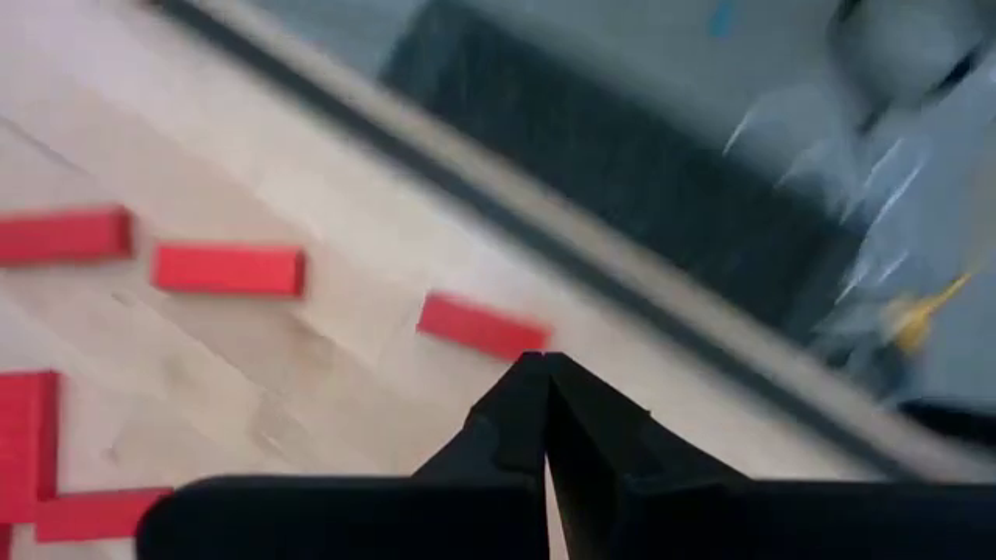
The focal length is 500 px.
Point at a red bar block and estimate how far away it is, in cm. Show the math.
Location: (215, 269)
Endpoints: (155, 265), (304, 272)
Size in pixels = √((304 - 155)² + (272 - 265)²) = 149 px
True size ≈ 9.2 cm
Depth = focal length · true size / size in pixels = 500 · 9.2 / 149 = 30.9 cm
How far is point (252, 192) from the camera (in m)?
0.313
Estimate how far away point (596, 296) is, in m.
0.301
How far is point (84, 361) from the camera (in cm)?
31.5
